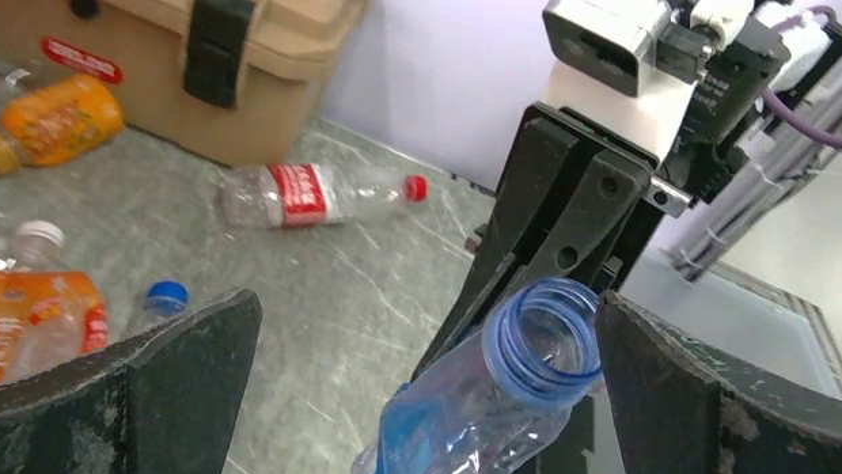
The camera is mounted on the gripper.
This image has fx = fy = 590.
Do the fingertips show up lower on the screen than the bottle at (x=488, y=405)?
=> No.
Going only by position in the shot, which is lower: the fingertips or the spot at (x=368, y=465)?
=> The spot at (x=368, y=465) is lower in the shot.
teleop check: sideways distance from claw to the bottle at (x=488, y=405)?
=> I'd say 0.7 inches to the right.
